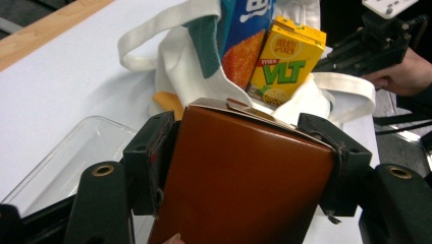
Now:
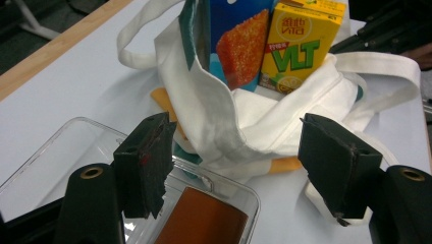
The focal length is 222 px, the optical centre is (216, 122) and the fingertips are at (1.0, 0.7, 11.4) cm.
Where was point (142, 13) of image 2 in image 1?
[157, 19]
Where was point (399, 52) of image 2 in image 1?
[359, 75]
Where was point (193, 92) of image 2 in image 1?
[207, 97]
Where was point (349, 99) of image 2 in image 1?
[326, 111]
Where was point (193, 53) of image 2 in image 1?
[217, 63]
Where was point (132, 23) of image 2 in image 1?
[144, 27]
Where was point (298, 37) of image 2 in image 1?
[287, 56]
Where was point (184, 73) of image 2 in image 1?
[198, 80]
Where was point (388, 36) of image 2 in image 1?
[351, 61]
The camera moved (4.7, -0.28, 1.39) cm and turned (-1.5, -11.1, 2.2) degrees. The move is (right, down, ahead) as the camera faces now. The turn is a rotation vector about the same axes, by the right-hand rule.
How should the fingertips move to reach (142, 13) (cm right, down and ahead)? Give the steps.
Match in image 1: (157, 19)
Lens distortion: small
Corrected for the turn = (157, 19) rotated by (1.5, 11.1, -2.2) degrees = (197, 17)
Parallax in x = 197 − 142 = 55 px
Pixels from centre = 197 − 216 = -19 px
Depth = (focal length × move right − pixels from centre × move ahead) / parallax = (222 × 4.7 − (-19) × 1.39) / 55 = (1043.4 − (-26.41)) / 55 = 1069.81 / 55 = 19.5 cm
Right of the camera = (x − centre x) × depth / focal length = (142 − 216) × 19.5 / 222 = -6.5 cm
Down from the camera = (y − centre y) × depth / focal length = (13 − 122) × 19.5 / 222 = -9.6 cm
Offset = (right, down, depth) − fingertips = (-6.5, -9.6, 19.5) − (1.0, 0.7, 11.4) = (-7.5, -10.3, 8.1) cm
Would closing now pinch that exact spot? no
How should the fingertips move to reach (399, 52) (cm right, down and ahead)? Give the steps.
Match in image 1: (359, 75)
Lens distortion: small
Corrected for the turn = (359, 75) rotated by (1.5, 11.1, -2.2) degrees = (428, 53)
Parallax in x = 428 − 399 = 29 px
Pixels from centre = 428 − 216 = 212 px
Depth = (focal length × move right − pixels from centre × move ahead) / parallax = (222 × 4.7 − 212 × 1.39) / 29 = (1043.4 − 294.68) / 29 = 748.72 / 29 = 25.8 cm
Right of the camera ≈ 21.6 cm
Down from the camera ≈ -8.2 cm
Offset = (right, down, depth) − fingertips = (21.6, -8.2, 25.8) − (1.0, 0.7, 11.4) = (20.6, -8.9, 14.4) cm
Would closing now pinch that exact spot? no
